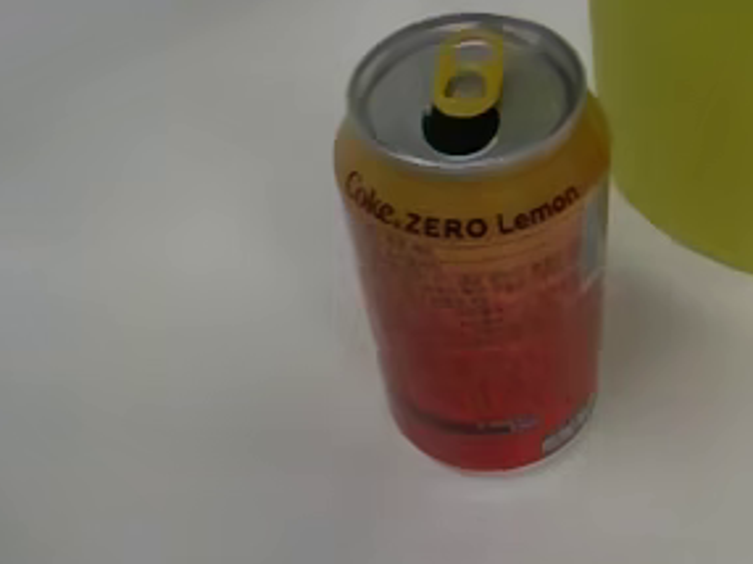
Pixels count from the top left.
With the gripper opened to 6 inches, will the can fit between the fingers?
Yes.
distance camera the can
~8.9 inches.
